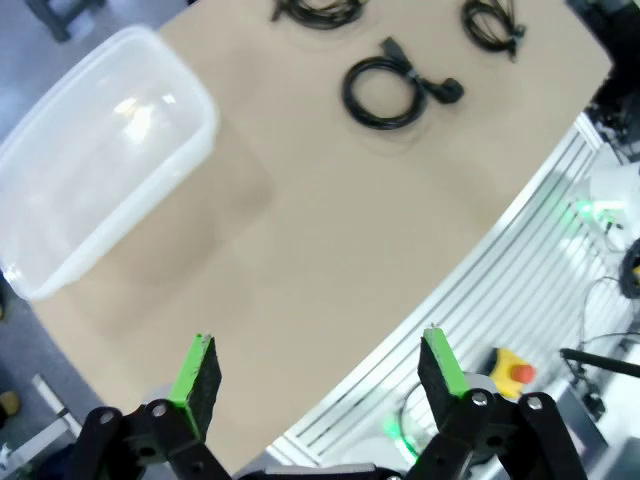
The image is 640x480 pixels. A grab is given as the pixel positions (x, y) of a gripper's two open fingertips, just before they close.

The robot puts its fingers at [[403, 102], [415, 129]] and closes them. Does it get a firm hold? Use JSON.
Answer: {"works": true}

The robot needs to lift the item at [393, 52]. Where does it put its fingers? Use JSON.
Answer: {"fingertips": [[403, 97], [427, 113]]}

